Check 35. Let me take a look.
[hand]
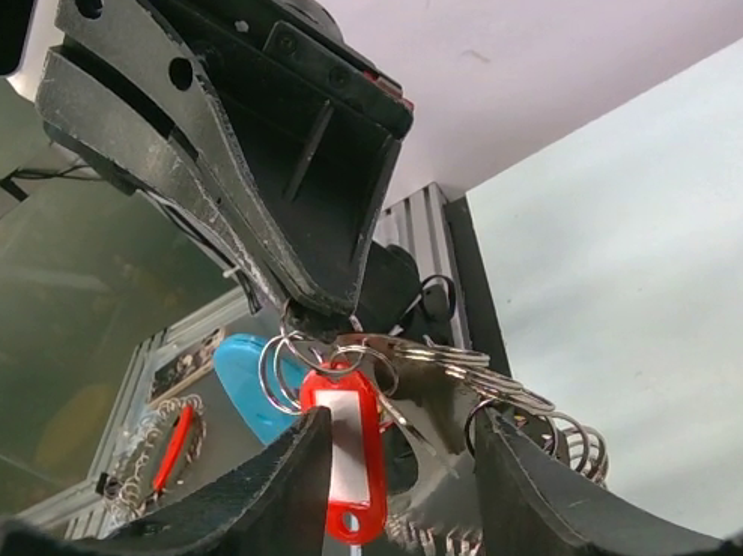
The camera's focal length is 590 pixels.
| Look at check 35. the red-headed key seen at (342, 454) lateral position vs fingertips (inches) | left by 0.6 |
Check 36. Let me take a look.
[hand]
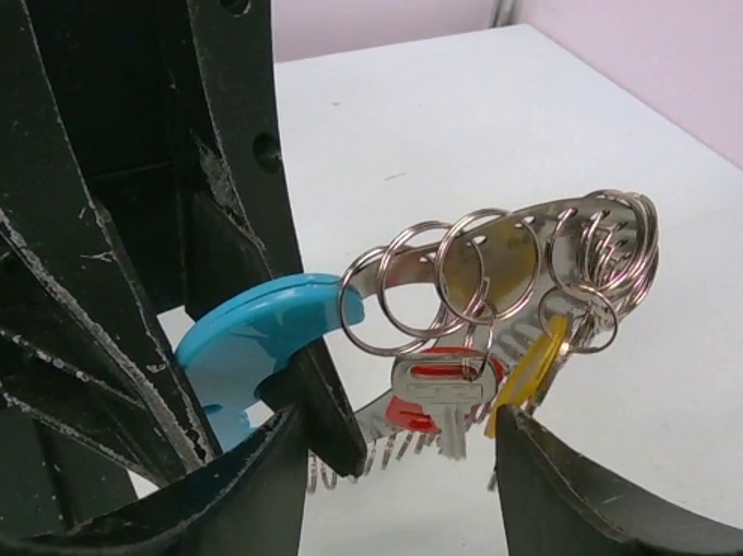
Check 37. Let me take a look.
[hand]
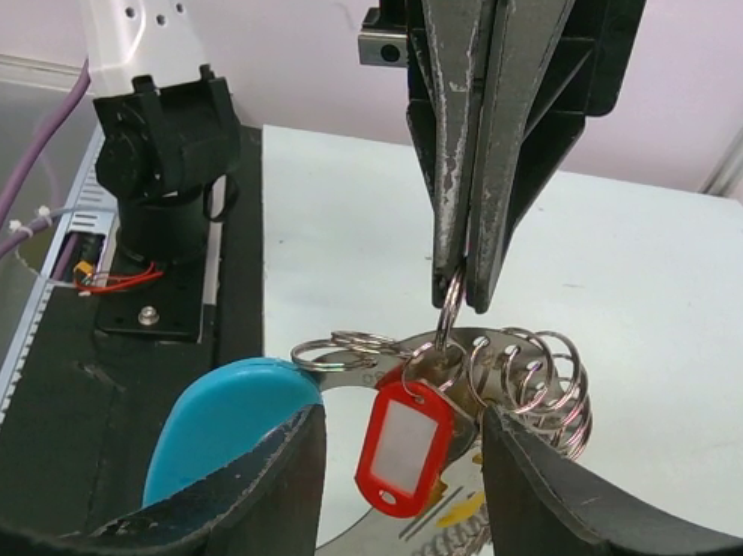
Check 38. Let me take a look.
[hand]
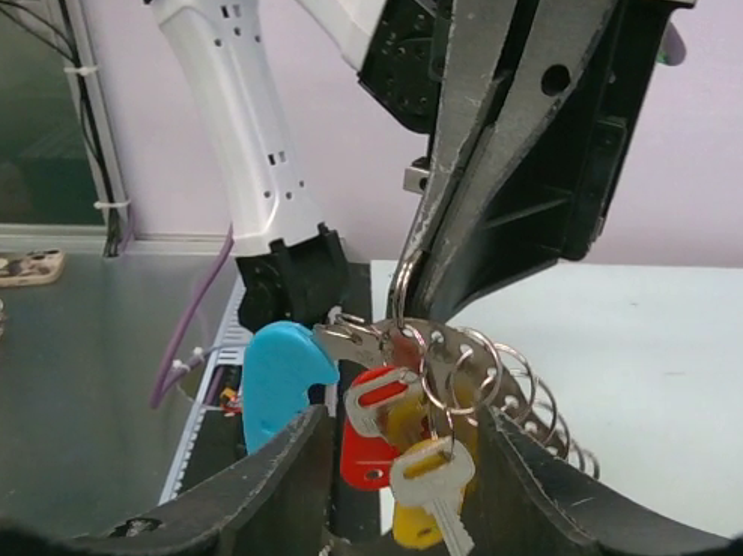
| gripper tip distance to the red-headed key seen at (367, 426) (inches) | 0.5 |
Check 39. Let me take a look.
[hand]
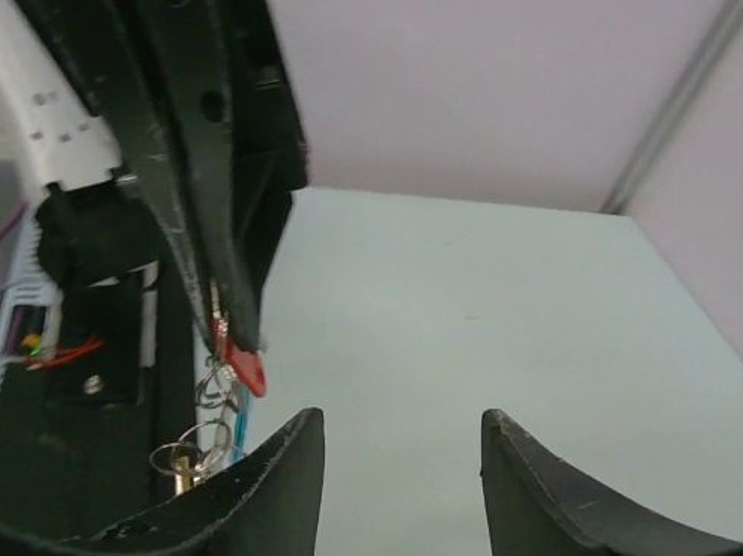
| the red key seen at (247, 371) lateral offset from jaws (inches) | left by 2.1 |
